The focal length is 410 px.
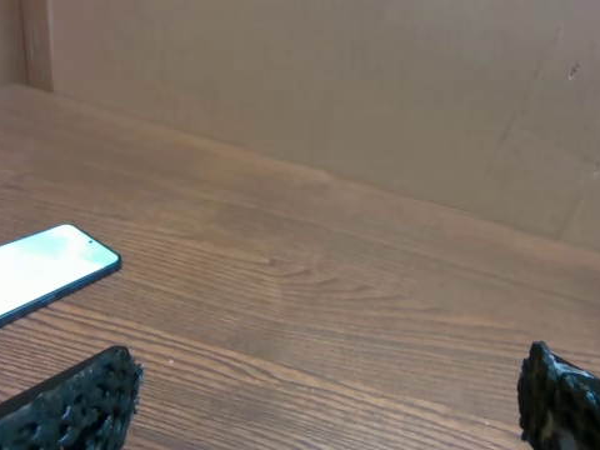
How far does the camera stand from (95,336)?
0.294 metres

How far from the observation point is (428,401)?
0.977 ft

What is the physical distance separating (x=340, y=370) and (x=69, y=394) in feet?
0.841

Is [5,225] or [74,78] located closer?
[5,225]

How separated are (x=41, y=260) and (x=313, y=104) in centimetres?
39.4

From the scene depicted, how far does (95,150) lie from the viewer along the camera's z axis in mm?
528

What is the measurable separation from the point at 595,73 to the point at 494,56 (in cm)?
13.3

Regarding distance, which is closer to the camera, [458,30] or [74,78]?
[458,30]

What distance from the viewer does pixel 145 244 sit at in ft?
1.283

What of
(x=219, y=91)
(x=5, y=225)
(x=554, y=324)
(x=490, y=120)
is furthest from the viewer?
(x=219, y=91)

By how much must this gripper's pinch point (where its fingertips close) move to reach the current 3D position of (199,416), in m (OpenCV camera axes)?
(-0.070, 0.086, 0.163)

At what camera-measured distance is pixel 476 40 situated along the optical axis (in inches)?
19.97

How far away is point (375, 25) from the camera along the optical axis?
1.723 feet

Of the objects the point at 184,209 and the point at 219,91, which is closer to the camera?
the point at 184,209

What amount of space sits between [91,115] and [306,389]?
1.727 feet

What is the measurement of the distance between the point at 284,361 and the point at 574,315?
1.129 ft

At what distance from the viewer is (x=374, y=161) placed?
1.994 ft

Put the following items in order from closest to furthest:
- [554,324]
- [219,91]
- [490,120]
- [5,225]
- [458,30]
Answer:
[5,225] < [554,324] < [458,30] < [490,120] < [219,91]

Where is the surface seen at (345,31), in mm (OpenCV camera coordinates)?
(61, -257, 536)

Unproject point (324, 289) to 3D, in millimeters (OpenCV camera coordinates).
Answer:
(24, 61, 386)

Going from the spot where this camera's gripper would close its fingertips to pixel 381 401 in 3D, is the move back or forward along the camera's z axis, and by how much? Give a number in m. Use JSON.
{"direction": "forward", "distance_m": 0.196}

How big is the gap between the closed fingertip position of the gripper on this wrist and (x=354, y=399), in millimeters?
217

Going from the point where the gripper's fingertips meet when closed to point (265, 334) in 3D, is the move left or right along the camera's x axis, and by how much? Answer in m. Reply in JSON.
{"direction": "left", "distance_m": 0.034}

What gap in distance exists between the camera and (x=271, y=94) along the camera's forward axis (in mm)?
595

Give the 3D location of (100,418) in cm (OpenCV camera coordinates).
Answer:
(-4.0, 3.9, 8.6)

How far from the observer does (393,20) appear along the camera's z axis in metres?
0.518

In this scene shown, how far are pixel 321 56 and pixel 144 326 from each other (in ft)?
1.377
